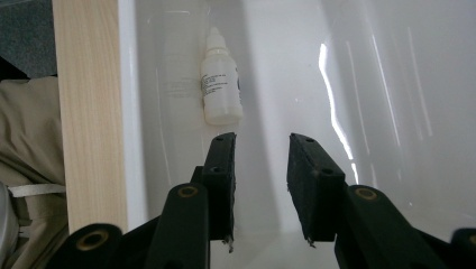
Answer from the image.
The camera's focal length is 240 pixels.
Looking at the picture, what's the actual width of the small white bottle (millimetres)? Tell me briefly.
Close to 29 millimeters.
